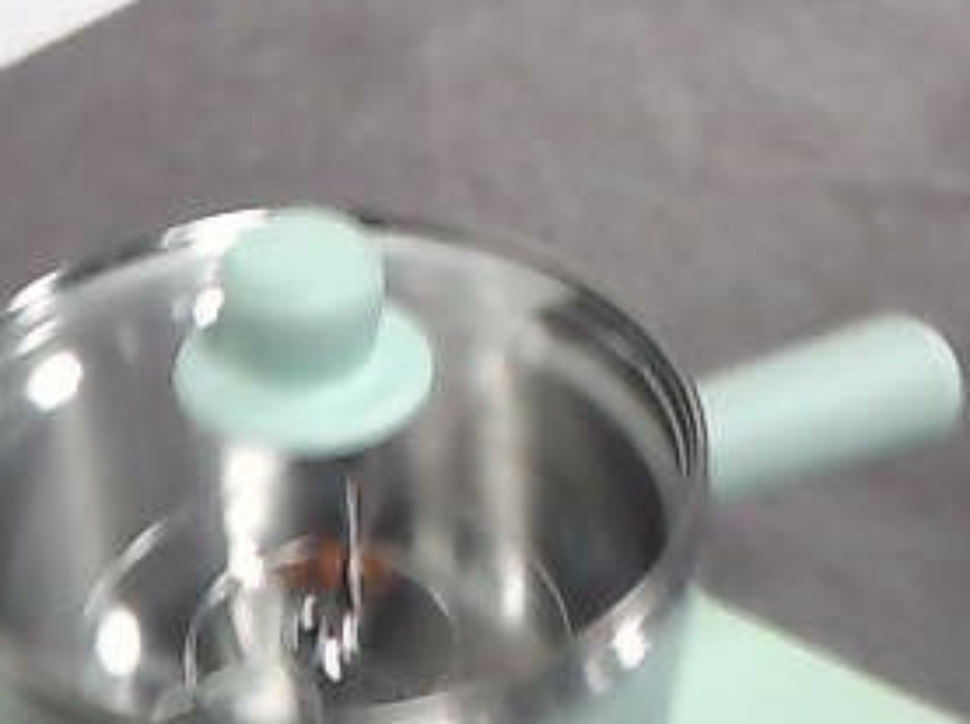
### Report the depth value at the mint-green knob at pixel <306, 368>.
29.0 centimetres

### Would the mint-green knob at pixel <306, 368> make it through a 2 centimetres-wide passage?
No

